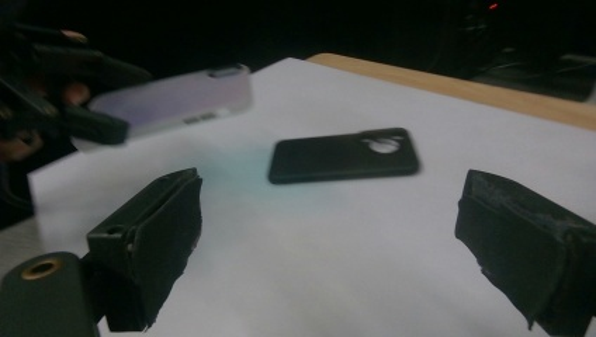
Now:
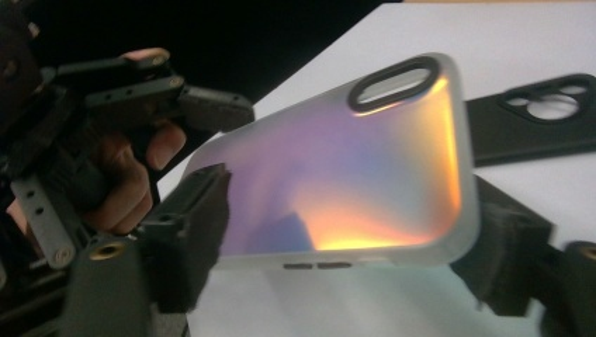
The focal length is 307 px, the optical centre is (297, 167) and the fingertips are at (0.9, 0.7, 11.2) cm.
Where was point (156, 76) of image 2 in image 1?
[84, 48]
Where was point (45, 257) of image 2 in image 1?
out of view
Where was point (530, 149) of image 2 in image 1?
[366, 169]
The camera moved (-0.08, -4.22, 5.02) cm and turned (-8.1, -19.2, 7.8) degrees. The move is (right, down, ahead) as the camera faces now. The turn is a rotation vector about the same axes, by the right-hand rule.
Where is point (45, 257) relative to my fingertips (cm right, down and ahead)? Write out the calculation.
Same point in image 1: out of view, so can't triangulate
Depth by eye ≈ 11.3 cm
Right of the camera ≈ -9.4 cm
Down from the camera ≈ 3.4 cm
From the fingertips = (right, down, depth) − fingertips = (-9.4, 3.4, 11.3) − (0.9, 0.7, 11.2) = (-10.3, 2.7, 0.1) cm
Would closing now pinch that exact spot? no
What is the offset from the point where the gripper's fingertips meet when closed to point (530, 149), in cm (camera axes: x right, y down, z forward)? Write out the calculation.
Same point in image 1: (366, 169)
Lens distortion: small
Corrected for the turn = (366, 169) rotated by (8.1, 19.2, -7.8) degrees = (486, 103)
Parallax in y = 103 − 149 = -46 px
Pixels from centre = 103 − 167 = -64 px
Depth = (focal length × move down − pixels from centre × move ahead) / parallax = (307 × (-4.22) − (-64) × 5.02) / (-46) = (-1295.54 − (-321.28)) / (-46) = -974.26 / (-46) = 21.2 cm
Right of the camera ≈ 16.3 cm
Down from the camera ≈ -1.3 cm
From the fingertips = (right, down, depth) − fingertips = (16.3, -1.3, 21.2) − (0.9, 0.7, 11.2) = (15.4, -2.0, 10.0) cm
Would closing now pinch that exact spot? no
